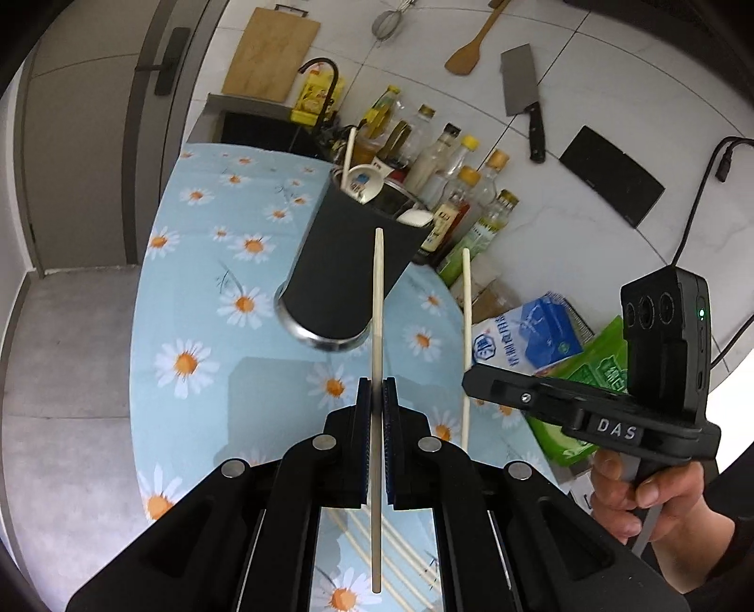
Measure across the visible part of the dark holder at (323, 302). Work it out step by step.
Real size: about 19.4 cm
Edges: (314, 347), (390, 180)
Size in pixels = sqrt((390 - 314)^2 + (347 - 180)^2) = 183 px
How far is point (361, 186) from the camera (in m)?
0.28
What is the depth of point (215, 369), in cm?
23.5
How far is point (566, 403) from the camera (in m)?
0.12
